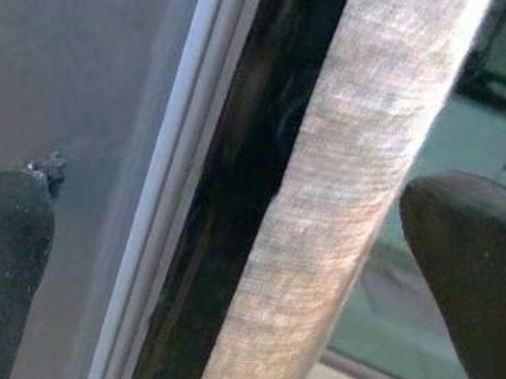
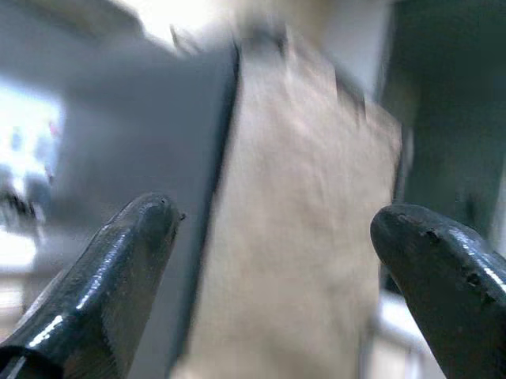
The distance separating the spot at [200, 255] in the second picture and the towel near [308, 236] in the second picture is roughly 4.4 in.
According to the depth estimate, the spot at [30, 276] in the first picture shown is 3.5 in from the camera.
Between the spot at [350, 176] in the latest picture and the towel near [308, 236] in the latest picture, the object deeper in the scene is the spot at [350, 176] in the latest picture.
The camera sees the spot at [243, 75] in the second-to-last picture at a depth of 3.6 in.
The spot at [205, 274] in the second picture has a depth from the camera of 9.9 in.
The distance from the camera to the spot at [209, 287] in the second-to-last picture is 4.2 in.
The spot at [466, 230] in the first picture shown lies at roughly 3.4 in from the camera.
